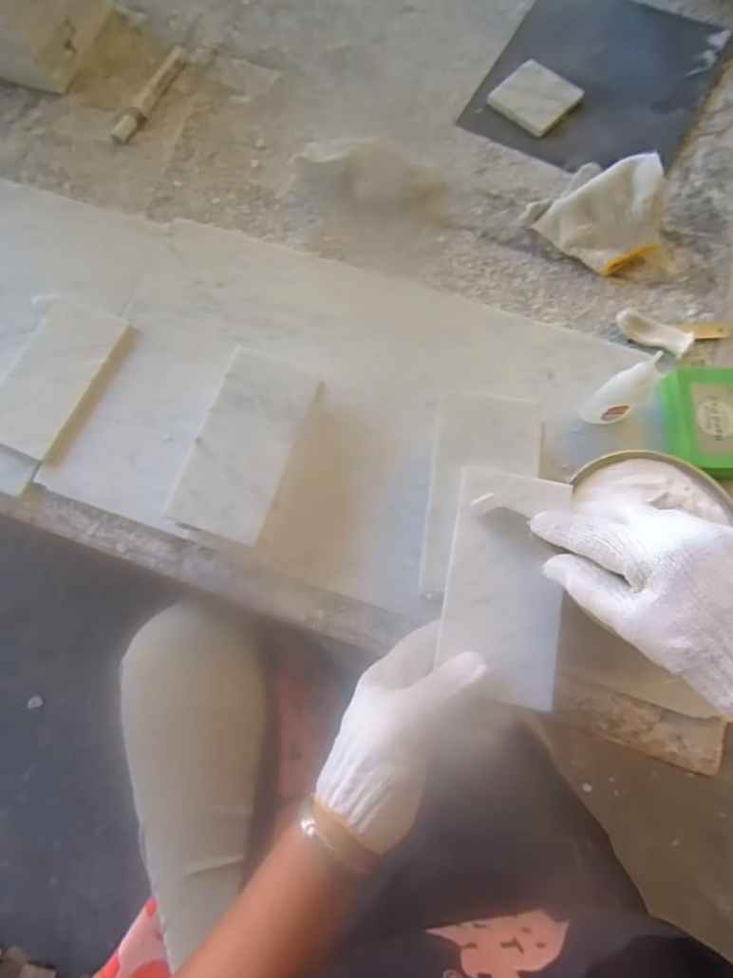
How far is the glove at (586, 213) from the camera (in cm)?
51.3
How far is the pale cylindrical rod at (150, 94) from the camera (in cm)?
59.5
